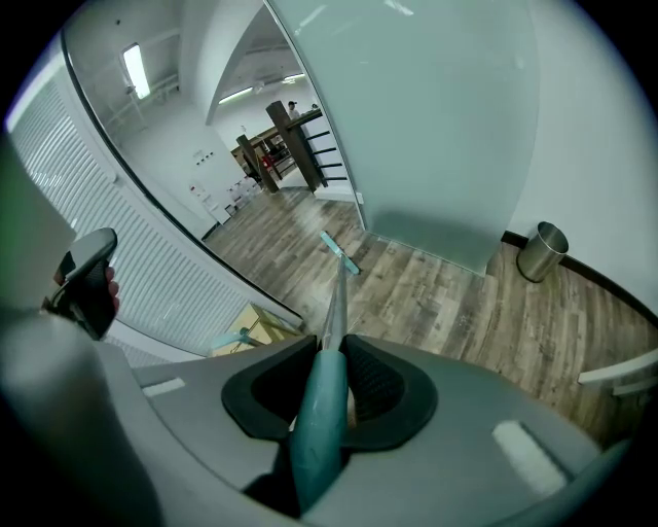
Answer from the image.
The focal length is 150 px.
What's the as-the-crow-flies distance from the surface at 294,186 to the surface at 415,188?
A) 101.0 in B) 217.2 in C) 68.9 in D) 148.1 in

A

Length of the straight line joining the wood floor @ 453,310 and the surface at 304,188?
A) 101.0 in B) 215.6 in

A

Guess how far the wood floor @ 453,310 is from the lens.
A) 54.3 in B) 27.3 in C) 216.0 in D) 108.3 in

B

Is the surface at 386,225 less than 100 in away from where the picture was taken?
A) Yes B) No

A

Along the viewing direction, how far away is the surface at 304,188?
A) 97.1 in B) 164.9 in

A

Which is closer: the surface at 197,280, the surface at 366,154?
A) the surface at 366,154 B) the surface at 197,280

B

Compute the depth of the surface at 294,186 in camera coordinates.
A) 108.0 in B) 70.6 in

A

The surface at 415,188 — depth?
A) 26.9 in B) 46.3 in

A

